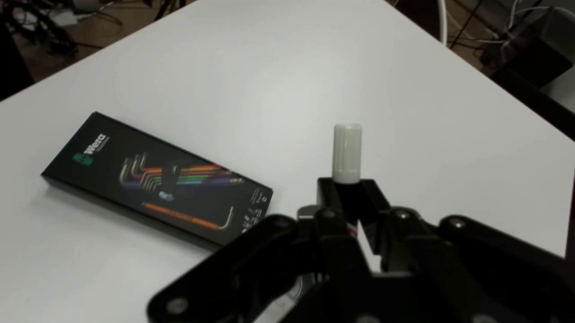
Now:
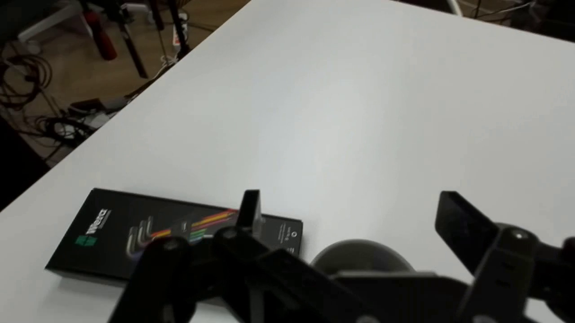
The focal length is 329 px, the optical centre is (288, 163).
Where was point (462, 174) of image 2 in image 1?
[403, 184]
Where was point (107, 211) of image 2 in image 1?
[105, 137]
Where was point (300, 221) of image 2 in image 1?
[271, 190]
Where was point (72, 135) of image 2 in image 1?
[32, 26]
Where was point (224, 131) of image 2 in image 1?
[219, 90]
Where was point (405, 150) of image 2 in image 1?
[367, 152]
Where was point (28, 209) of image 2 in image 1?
[21, 112]
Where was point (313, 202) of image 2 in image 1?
[283, 175]
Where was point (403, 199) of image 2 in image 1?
hidden
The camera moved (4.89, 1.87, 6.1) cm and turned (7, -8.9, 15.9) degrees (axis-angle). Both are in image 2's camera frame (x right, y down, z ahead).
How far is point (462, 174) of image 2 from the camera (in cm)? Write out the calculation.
Match in image 1: (403, 184)
Lens distortion: small
Corrected for the turn = (403, 184) rotated by (-7, 8.9, -15.9) degrees = (472, 185)
Shift in y = 185 - 174 = 11 px
Pixels from centre = 185 - 163 = 22 px
Depth = (focal length · move down - pixels from centre · move ahead) / shift = (329 · 1.87 - 22 · 6.1) / 11 = (615.23 - 134.2) / 11 = 481.03 / 11 = 43.7 cm
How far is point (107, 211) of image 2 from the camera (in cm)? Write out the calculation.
Match in image 1: (105, 137)
Lens distortion: small
Corrected for the turn = (105, 137) rotated by (-7, 8.9, -15.9) degrees = (171, 218)
Shift in x = 171 - 107 = 64 px
Pixels from centre = 171 - 288 = -117 px
Depth = (focal length · move right - pixels from centre · move ahead) / shift = (329 · 4.89 - (-117) · 6.1) / 64 = (1608.81 - (-713.7)) / 64 = 2322.51 / 64 = 36.3 cm
